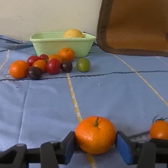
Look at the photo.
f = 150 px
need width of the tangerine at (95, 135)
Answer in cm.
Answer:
3.9 cm
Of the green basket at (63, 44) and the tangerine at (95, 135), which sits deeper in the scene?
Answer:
The green basket
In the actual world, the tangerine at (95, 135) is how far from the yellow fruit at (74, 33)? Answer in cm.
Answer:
36.8 cm
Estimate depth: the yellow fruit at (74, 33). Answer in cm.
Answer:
41.8 cm
